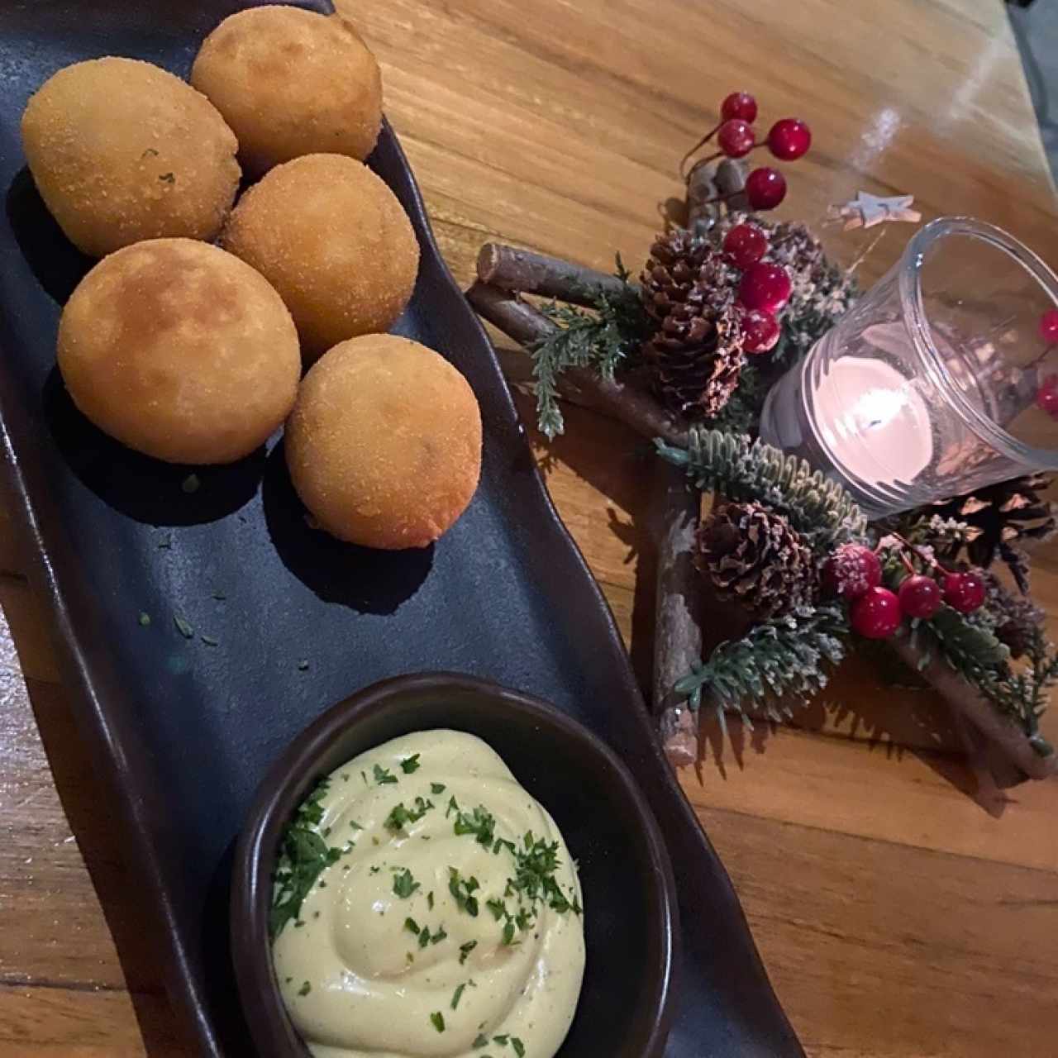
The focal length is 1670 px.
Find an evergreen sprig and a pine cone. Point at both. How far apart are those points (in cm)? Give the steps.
Evergreen sprig: pixel (771, 484), depth ≈ 38.6 cm
Pine cone: pixel (692, 325), depth ≈ 38.4 cm
Difference across the image ≈ 4.1 cm
Depth difference = 38.6 − 38.4 = 0.2 cm
Straight-line distance = √(difference across the image² + depth difference²) = √(4.1² + 0.2²) = 4.1 cm
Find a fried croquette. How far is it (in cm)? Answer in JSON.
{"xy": [178, 351], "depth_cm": 31.8}
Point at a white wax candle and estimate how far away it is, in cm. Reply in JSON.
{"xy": [872, 421], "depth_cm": 40.1}
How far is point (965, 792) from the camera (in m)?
0.425
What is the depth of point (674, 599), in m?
0.384
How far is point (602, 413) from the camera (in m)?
0.411
